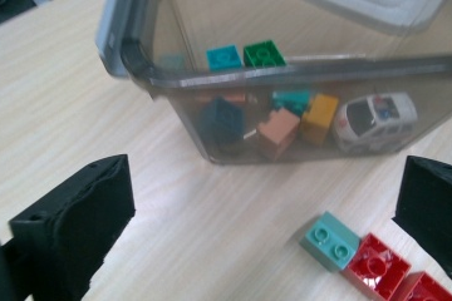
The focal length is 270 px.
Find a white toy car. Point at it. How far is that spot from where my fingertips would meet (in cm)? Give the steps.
Where the fingertips would meet: pixel (262, 168), depth: about 11.4 cm
White toy car: pixel (369, 136), depth: about 22.0 cm
Ahead = object depth - fingertip depth = 22.0 - 11.4 = 10.6 cm
Right of the fingertips: about 9.6 cm
Down from the fingertips: about -1.9 cm
Total distance = sqrt(ahead^2 + right^2 + down^2) = sqrt(10.6^2 + 9.6^2 + (-1.9)^2) = 14.4 cm
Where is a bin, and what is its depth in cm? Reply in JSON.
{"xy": [295, 79], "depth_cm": 12.6}
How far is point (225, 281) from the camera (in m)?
0.20
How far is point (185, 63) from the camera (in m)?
0.24
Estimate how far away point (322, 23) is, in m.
0.34
